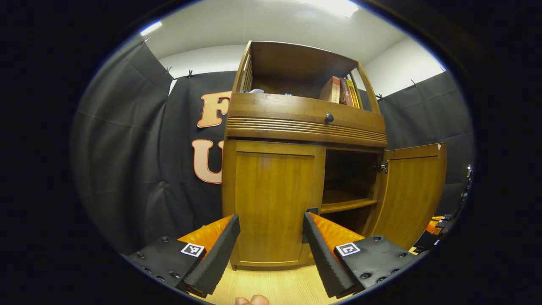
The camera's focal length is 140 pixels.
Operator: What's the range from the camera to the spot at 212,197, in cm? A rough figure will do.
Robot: approximately 84cm
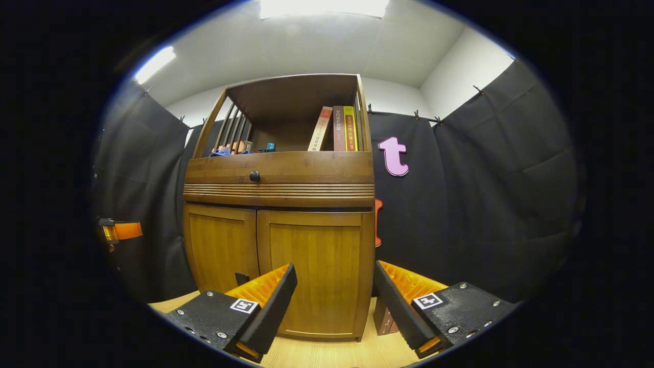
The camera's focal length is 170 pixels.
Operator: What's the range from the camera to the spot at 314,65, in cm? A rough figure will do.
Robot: approximately 170cm
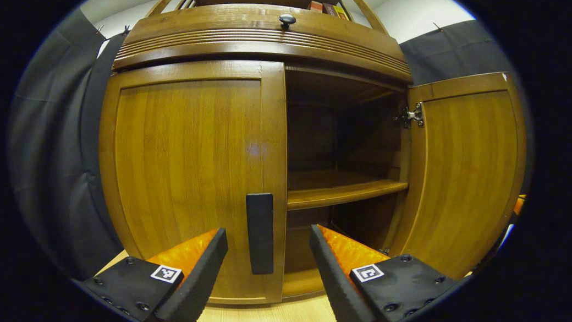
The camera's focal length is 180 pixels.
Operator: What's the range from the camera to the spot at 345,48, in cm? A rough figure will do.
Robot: approximately 22cm
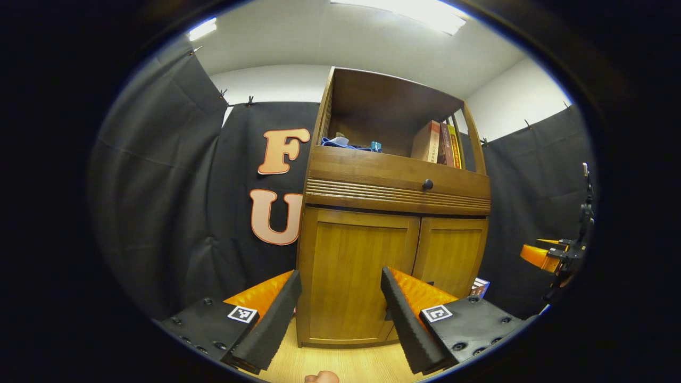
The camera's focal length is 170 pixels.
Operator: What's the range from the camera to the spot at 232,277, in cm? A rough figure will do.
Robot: approximately 75cm
